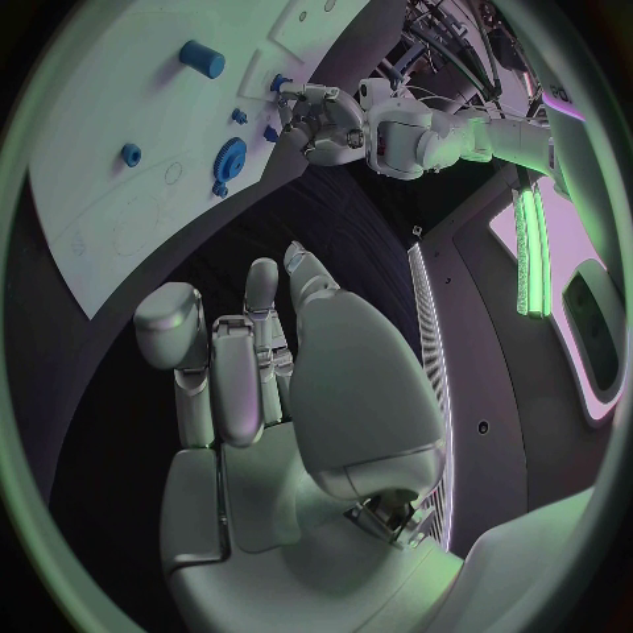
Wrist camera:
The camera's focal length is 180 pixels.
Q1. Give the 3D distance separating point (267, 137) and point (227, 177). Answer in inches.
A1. 3.9

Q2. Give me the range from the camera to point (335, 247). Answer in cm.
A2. 125.7

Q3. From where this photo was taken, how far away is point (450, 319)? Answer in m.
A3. 1.460

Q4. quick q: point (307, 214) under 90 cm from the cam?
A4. No.

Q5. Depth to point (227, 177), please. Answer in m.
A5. 0.219

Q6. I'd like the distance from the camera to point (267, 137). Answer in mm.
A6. 247

